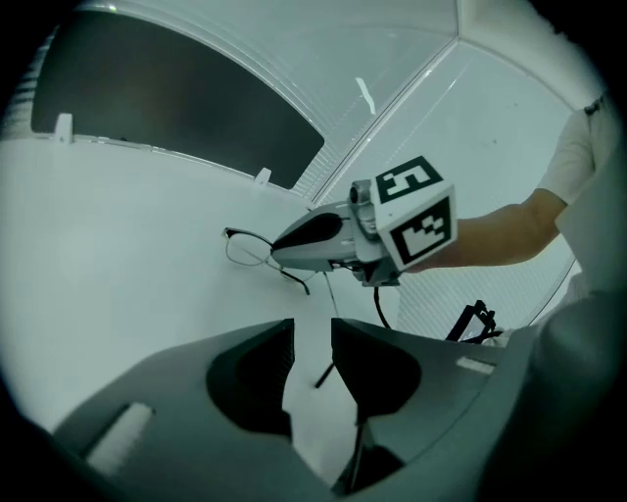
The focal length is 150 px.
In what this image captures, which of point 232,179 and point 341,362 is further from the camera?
point 232,179

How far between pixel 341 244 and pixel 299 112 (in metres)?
0.445

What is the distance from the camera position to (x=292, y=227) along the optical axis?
0.189 metres

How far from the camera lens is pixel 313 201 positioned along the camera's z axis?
75.1cm

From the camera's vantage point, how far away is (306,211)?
1.783ft

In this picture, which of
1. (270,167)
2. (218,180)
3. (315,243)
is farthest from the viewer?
(270,167)

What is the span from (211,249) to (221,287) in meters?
0.055

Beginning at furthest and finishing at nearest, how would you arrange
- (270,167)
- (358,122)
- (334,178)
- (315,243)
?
(334,178) → (358,122) → (270,167) → (315,243)

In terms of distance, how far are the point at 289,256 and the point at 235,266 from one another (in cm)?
7.3

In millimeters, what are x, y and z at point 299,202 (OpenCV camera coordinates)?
(-53, -182, 568)

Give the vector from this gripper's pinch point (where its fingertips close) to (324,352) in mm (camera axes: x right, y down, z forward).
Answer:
(7, 79, 55)

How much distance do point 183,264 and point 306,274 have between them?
0.606ft

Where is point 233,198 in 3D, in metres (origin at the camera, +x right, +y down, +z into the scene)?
(-0.165, -0.104, 0.279)

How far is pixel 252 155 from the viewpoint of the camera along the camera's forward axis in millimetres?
369

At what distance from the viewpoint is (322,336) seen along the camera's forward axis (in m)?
0.181

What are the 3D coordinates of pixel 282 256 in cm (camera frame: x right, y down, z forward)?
(-3.4, 0.9, 16.4)

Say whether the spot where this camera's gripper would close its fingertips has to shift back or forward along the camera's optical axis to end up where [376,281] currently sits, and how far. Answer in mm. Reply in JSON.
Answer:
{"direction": "forward", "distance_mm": 38}

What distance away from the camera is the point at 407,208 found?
3.52 inches

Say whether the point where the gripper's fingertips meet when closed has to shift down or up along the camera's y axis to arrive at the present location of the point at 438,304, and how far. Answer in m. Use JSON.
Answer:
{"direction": "down", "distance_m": 0.160}

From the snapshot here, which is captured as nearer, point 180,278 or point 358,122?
point 180,278

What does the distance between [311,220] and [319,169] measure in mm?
536

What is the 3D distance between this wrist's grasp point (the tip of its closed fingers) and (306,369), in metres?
0.083

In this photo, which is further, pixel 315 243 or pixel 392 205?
pixel 315 243

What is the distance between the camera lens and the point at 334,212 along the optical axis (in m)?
0.178

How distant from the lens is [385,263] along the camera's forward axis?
12.4 cm

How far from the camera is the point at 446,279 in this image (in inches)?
17.01

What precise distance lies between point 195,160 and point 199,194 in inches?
6.67
